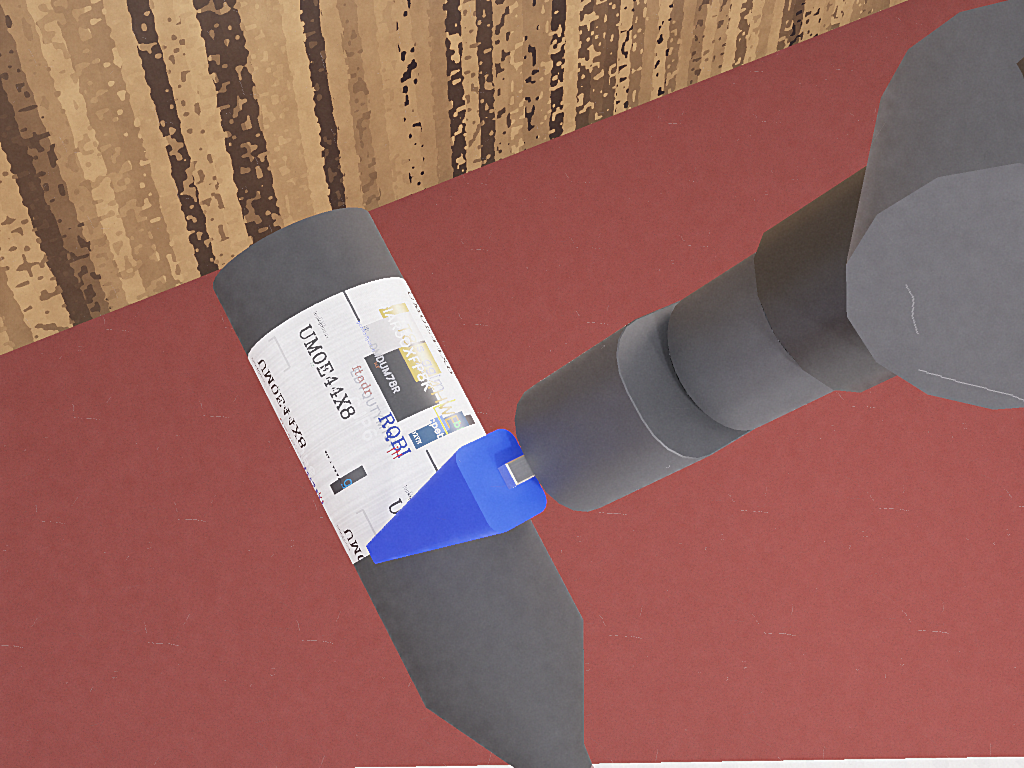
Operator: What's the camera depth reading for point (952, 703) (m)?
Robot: About 1.63m.
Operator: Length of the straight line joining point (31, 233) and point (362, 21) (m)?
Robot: Around 0.74m, point to point.
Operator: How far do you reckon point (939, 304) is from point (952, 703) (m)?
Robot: I get 1.52m.
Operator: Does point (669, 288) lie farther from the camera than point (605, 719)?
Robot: yes
